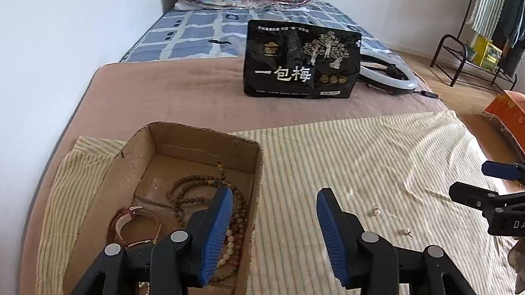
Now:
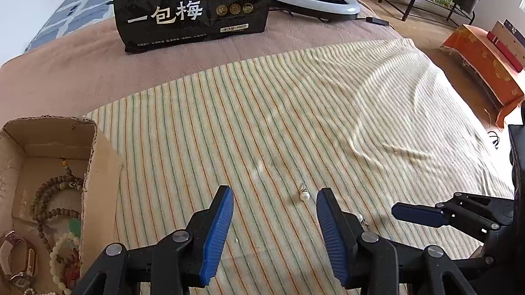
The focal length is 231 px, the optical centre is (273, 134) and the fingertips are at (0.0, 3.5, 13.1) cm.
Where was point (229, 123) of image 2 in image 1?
[331, 161]
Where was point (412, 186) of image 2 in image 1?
[441, 217]
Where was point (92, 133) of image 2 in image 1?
[256, 151]
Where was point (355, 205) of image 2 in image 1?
[405, 222]
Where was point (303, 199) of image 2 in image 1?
[376, 214]
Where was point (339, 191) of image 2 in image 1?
[395, 213]
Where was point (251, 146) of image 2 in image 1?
[345, 178]
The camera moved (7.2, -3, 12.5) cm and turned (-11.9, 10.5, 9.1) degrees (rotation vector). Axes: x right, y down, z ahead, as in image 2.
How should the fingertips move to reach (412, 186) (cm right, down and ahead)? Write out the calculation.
Match in image 1: (441, 217)
Lens distortion: too large to triangulate
Estimated depth ≈ 22.6 cm
Right of the camera ≈ 16.0 cm
Down from the camera ≈ 6.0 cm
Offset = (right, down, depth) - fingertips = (16.0, 6.0, 22.6) - (0.0, 3.5, 13.1) = (16.0, 2.5, 9.5) cm
Would the fingertips close on that exact spot? no
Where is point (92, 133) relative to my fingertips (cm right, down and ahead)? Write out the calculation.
Match in image 1: (256, 151)
Lens distortion: too large to triangulate
Estimated depth ≈ 14.9 cm
Right of the camera ≈ -15.1 cm
Down from the camera ≈ 0.0 cm
Offset = (right, down, depth) - fingertips = (-15.1, 0.0, 14.9) - (0.0, 3.5, 13.1) = (-15.1, -3.5, 1.8) cm
Would the fingertips close on that exact spot? no
